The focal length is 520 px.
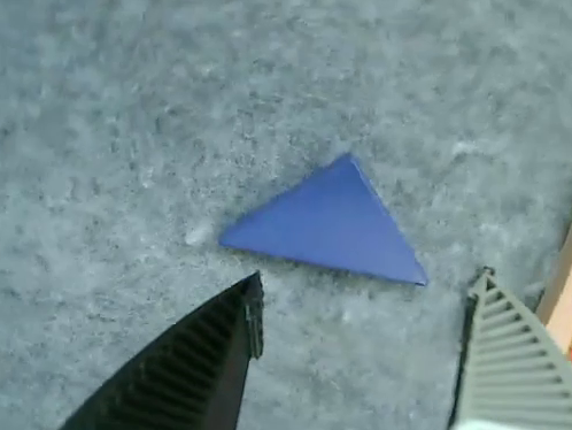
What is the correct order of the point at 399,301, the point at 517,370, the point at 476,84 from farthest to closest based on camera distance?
the point at 399,301 → the point at 476,84 → the point at 517,370

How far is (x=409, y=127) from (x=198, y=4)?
68 millimetres

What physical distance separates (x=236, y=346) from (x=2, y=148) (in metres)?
0.097

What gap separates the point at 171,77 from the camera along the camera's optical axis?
0.478 ft

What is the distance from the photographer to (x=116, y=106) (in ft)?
0.485

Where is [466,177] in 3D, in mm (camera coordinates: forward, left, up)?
(154, -54, 11)

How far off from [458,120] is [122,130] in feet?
0.318

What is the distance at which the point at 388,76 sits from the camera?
0.477 feet

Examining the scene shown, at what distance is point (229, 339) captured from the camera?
0.346ft

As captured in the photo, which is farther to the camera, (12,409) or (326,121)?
(12,409)

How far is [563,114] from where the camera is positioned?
149 millimetres

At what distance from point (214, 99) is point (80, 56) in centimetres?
3.8

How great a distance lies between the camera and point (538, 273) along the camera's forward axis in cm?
16.5

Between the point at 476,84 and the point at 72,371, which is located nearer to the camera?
the point at 476,84

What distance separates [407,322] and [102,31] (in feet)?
0.414

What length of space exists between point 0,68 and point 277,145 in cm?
8.0

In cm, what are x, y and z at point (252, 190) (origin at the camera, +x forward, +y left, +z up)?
(15.5, 1.0, 0.7)

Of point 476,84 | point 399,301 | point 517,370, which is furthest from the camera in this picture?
point 399,301

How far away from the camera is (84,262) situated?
0.532 ft

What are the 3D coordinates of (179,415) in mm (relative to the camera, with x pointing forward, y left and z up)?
(86, 17, -33)

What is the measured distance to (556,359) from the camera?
0.092m

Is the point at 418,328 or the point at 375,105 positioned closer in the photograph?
the point at 375,105

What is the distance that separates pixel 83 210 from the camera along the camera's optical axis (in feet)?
0.516
